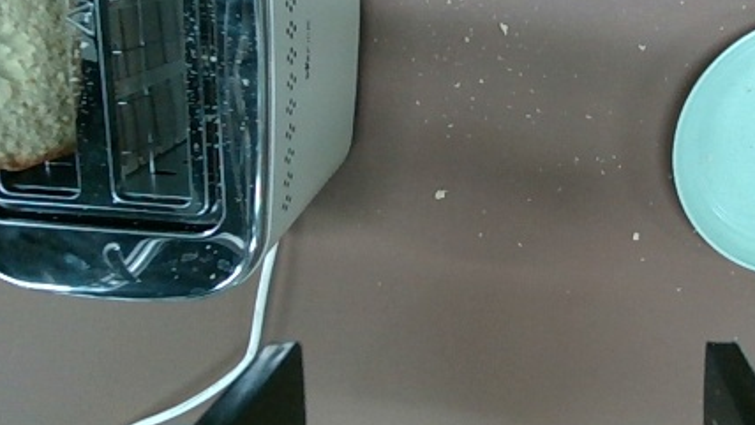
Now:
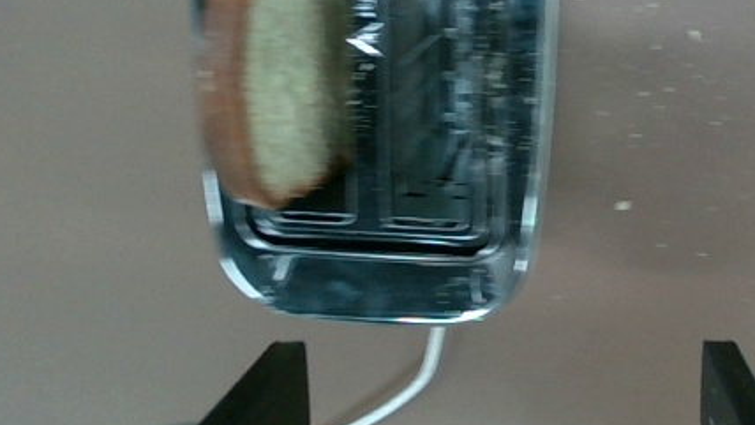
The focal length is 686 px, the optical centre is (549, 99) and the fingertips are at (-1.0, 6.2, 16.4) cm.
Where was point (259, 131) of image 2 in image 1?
out of view
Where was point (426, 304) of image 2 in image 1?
[159, 278]
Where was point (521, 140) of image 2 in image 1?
[239, 120]
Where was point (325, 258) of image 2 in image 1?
[50, 231]
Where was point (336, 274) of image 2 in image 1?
[63, 247]
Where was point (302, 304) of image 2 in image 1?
[34, 277]
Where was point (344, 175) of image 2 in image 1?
[74, 151]
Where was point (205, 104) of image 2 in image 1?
out of view
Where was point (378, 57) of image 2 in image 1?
[90, 35]
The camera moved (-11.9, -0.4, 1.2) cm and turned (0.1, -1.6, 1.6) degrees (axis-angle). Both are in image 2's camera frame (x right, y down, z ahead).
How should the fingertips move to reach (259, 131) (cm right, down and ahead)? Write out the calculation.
Same point in image 1: out of view, so can't triangulate
Estimated depth ≈ 26.1 cm
Right of the camera = (x - centre x) × depth / focal length = (259 - 549) × 26.1 / 686 = -11.0 cm
Down from the camera = (y - centre y) × depth / focal length = (131 - 99) × 26.1 / 686 = 1.2 cm
From the fingertips = (right, down, depth) - fingertips = (-11.0, 1.2, 26.1) - (-1.0, 6.2, 16.4) = (-10.0, -5.0, 9.7) cm
Between the fingers? no
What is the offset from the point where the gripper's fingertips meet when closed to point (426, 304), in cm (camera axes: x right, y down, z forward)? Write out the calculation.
Same point in image 1: (159, 278)
Lens distortion: small
Corrected for the turn = (159, 278) rotated by (-0.1, 1.6, -1.6) degrees = (189, 287)
Disparity in x = 189 - 426 = -237 px
Pixels from centre = 189 - 549 = -360 px
Depth = (focal length × move right - pixels from centre × move ahead) / disparity = (686 × (-11.9) - (-360) × 1.2) / (-237) = (-8163.4 - (-432)) / (-237) = -7731.4 / (-237) = 32.6 cm
Right of the camera = (x - centre x) × depth / focal length = (426 - 549) × 32.6 / 686 = -5.8 cm
Down from the camera = (y - centre y) × depth / focal length = (304 - 99) × 32.6 / 686 = 9.7 cm
From the fingertips = (right, down, depth) - fingertips = (-5.8, 9.7, 32.6) - (-1.0, 6.2, 16.4) = (-4.8, 3.5, 16.2) cm
Between the fingers? no
